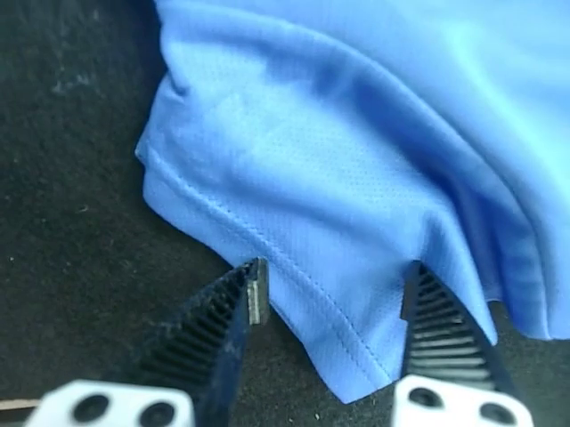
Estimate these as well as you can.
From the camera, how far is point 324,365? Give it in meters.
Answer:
It's roughly 0.138 m from the lens.
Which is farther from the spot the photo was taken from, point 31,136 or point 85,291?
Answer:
I think point 85,291.
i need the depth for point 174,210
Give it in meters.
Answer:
I'd say 0.125 m.
